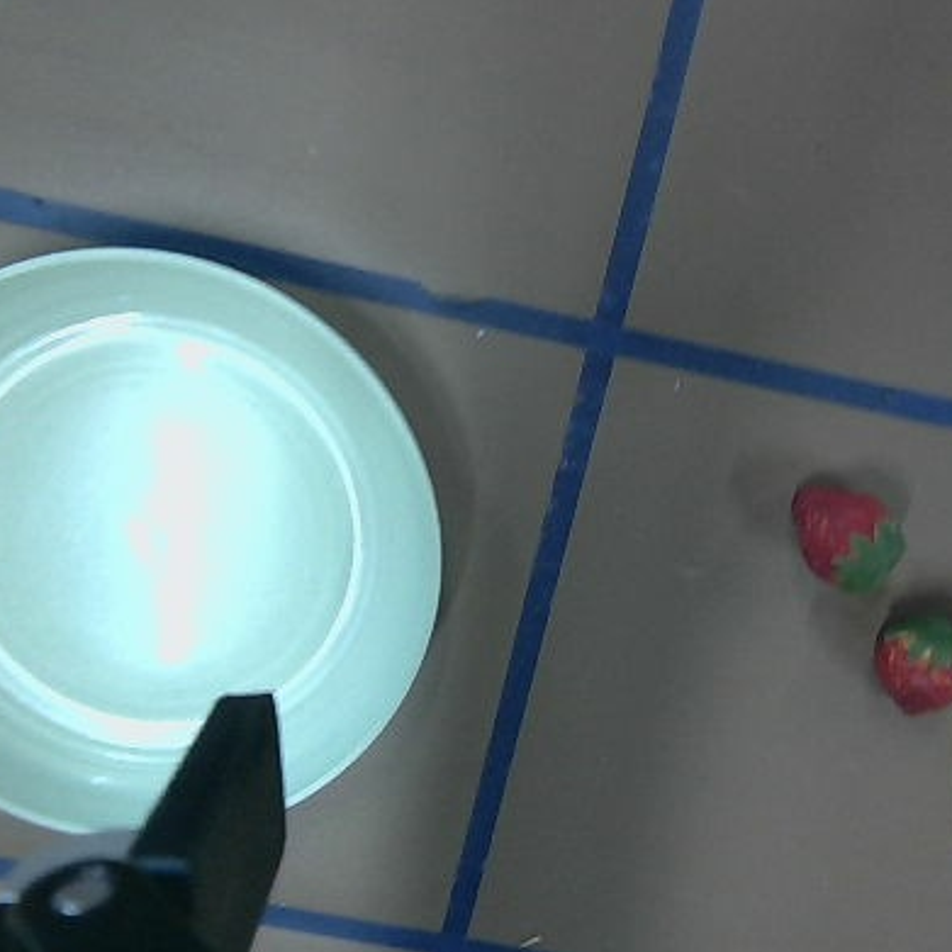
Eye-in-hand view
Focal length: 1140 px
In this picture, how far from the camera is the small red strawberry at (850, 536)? about 37.3 cm
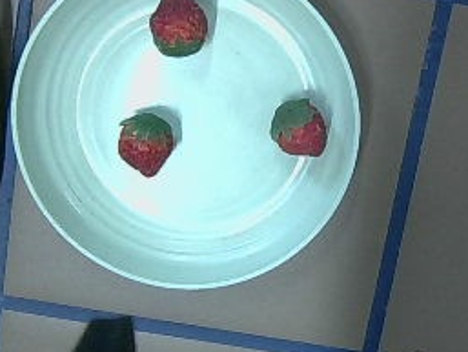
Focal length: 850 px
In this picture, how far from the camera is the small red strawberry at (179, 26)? about 46.1 cm
